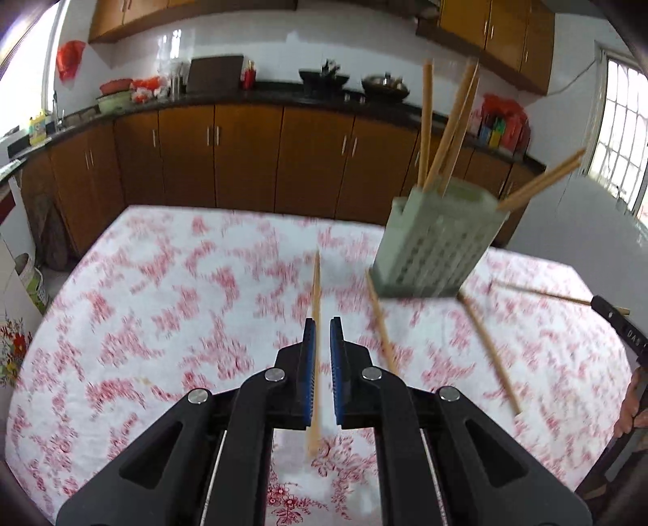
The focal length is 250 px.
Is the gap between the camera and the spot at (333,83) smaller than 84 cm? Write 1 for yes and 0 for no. 0
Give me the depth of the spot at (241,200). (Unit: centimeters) About 144.5 cm.
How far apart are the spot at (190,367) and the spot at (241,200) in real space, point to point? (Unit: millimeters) About 1401 mm.
